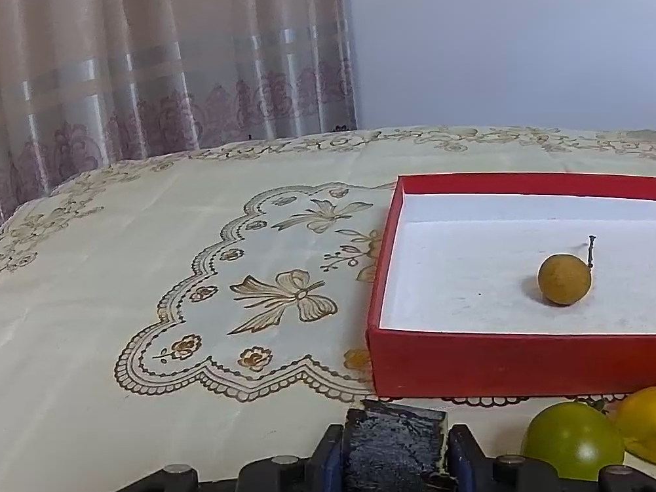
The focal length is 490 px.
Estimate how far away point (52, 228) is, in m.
0.433
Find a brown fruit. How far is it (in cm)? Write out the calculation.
Location: (563, 277)
Edges: (564, 254), (564, 305)
Apparent size = 305 - 254 = 51 px
Actual size ≈ 2.6 cm
Distance = focal length × actual size / apparent size = 490 × 2.6 / 51 = 25.0 cm
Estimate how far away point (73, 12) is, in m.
0.596
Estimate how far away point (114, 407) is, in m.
0.202
